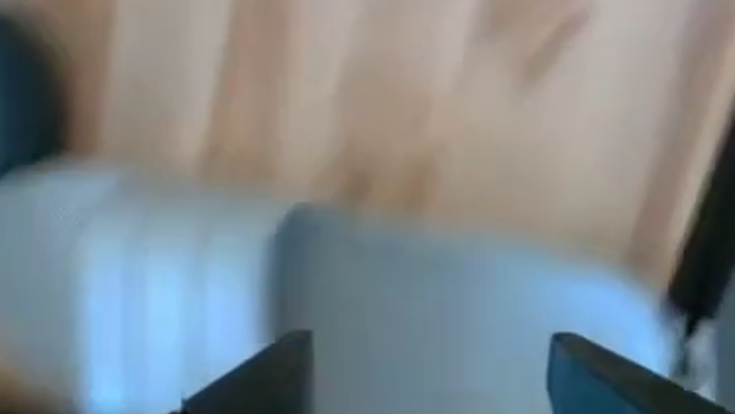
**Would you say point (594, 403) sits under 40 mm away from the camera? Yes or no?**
No.

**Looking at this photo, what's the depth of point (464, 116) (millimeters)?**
Roughly 238 mm.

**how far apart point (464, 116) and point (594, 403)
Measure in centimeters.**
They're about 16.5 cm apart.

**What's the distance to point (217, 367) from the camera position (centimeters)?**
19.2 cm.

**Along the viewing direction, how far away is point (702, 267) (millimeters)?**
Roughly 228 mm.

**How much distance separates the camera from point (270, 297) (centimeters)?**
Roughly 19.1 cm.

